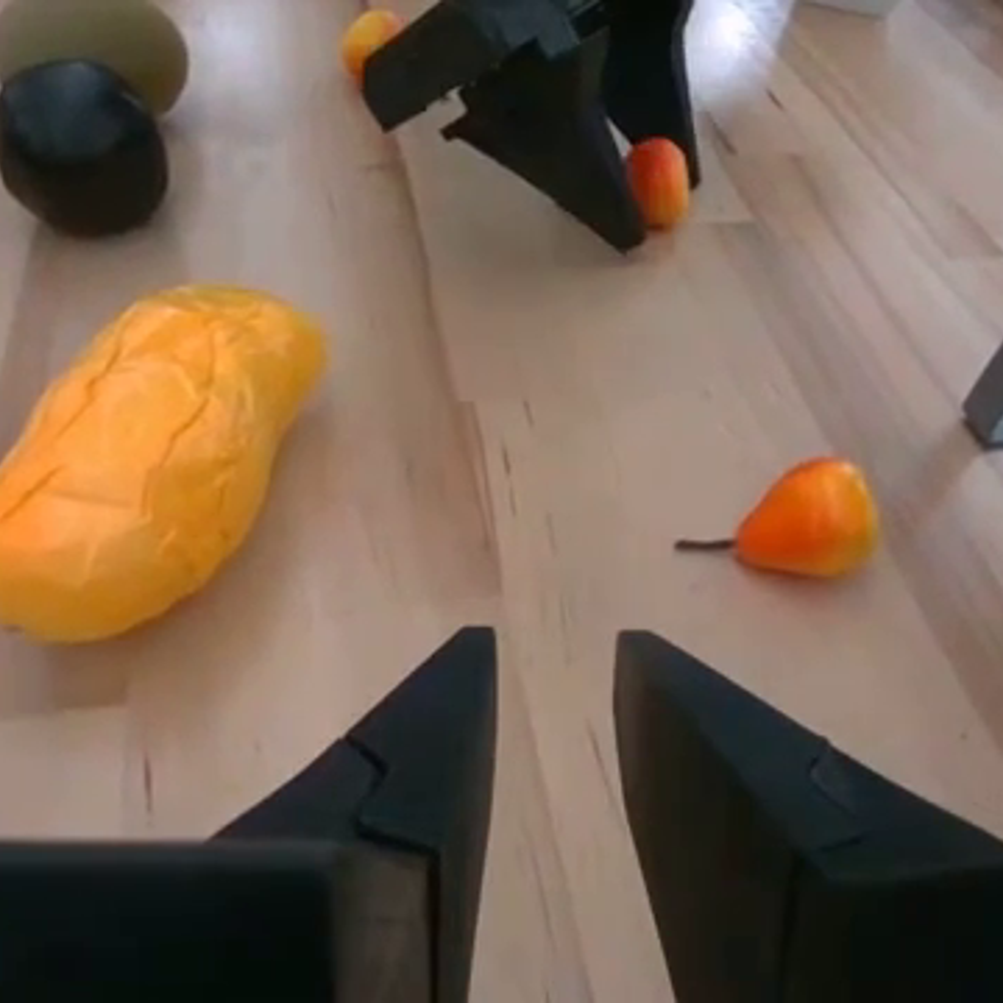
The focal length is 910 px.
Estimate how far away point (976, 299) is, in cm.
33.7
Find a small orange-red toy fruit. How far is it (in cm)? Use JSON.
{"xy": [656, 157], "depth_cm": 33.9}
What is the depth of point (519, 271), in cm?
32.9
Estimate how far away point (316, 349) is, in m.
0.255
